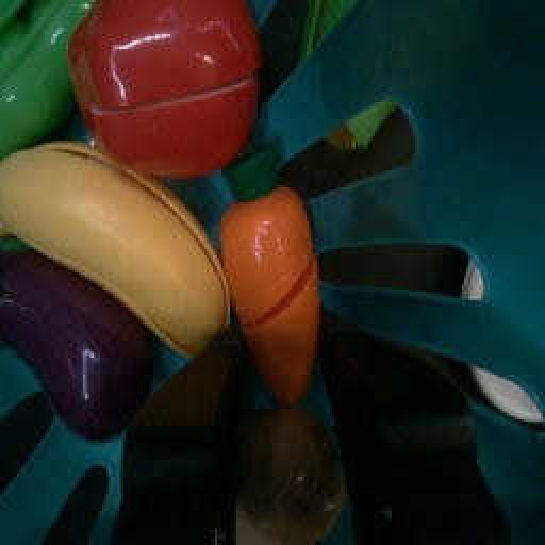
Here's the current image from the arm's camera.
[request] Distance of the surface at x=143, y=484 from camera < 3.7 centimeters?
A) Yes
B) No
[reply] B
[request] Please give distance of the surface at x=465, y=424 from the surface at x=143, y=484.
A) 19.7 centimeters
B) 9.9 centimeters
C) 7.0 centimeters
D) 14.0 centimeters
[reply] C
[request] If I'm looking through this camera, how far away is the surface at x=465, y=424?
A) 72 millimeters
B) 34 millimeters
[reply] A
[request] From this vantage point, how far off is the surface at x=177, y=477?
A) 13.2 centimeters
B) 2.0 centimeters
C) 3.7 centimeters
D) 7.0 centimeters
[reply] D
